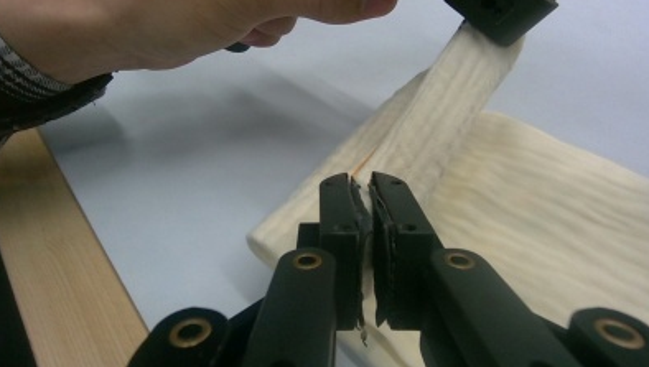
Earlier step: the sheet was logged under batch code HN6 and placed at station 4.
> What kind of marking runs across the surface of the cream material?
Wavy, grain-like streaks
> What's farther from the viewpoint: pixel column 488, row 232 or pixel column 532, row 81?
pixel column 532, row 81
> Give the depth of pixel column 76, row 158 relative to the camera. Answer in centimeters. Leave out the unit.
22.3
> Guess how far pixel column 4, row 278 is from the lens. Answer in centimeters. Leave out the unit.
18.1
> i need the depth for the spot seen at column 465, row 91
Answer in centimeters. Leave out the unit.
12.6
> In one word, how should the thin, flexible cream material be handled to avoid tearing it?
Gently
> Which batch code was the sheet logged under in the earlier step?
HN6
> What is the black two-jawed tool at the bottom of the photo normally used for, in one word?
Gripping
